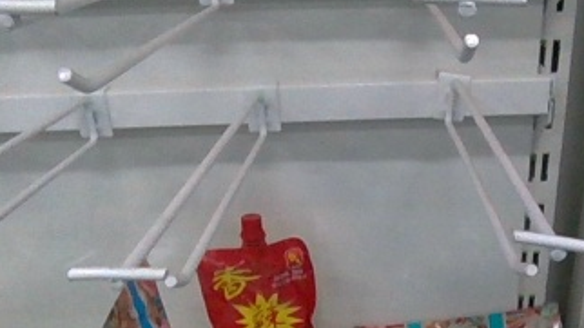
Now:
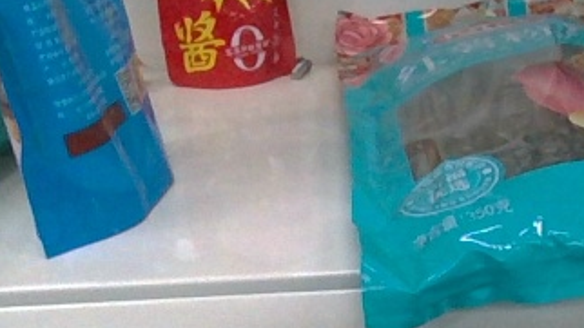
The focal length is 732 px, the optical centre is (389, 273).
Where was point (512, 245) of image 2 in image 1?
out of view
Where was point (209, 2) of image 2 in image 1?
out of view
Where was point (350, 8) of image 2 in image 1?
[363, 319]
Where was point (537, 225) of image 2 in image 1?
out of view
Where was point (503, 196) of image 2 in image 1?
out of view
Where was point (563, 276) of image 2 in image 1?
out of view
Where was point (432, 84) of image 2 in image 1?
out of view
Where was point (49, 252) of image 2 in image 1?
out of view
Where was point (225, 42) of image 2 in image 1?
out of view
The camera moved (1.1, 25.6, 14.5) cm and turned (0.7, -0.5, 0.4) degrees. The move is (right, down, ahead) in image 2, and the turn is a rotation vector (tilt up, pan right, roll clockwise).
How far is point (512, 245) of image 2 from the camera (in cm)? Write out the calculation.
Match in image 1: out of view, so can't triangulate
Depth by eye ≈ 25.4 cm
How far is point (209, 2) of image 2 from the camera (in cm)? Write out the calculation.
Match in image 1: out of view, so can't triangulate
Depth by eye ≈ 49.7 cm
